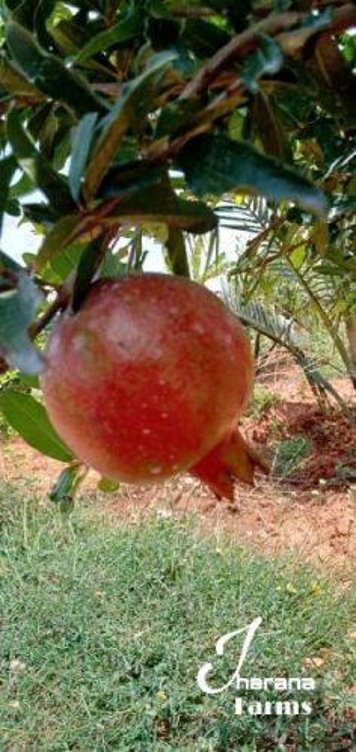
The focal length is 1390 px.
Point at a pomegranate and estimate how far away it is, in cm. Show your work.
Pixel: (151, 382)
Edge pixels: (85, 300), (248, 481)
Apparent span = sqrt((248 - 85)^2 + (481 - 300)^2) = 244 px
Real span ≈ 9.5 cm
Depth = focal length * real span / apparent span = 1390 * 9.5 / 244 = 54.1 cm
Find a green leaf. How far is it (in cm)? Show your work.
Pixel: (245, 174)
Edge pixels: (180, 152), (326, 199)
Apparent span = sqrt((326 - 180)^2 + (199 - 152)^2) = 153 px
Real span ≈ 5.3 cm
Depth = focal length * real span / apparent span = 1390 * 5.3 / 153 = 48.2 cm
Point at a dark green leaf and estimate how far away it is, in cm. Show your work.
Pixel: (122, 119)
Edge pixels: (83, 193), (166, 53)
Apparent span = sqrt((166 - 83)^2 + (193 - 53)^2) = 163 px
Real span ≈ 5.6 cm
Depth = focal length * real span / apparent span = 1390 * 5.6 / 163 = 47.8 cm
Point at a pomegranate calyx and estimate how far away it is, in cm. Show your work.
Pixel: (230, 466)
Edge pixels: (202, 481), (255, 452)
Apparent span = sqrt((255 - 202)^2 + (481 - 452)^2) = 60 px
Real span ≈ 2.6 cm
Depth = focal length * real span / apparent span = 1390 * 2.6 / 60 = 60.2 cm
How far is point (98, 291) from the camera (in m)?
0.55
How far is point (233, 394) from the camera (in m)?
0.56
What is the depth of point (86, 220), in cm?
51.0
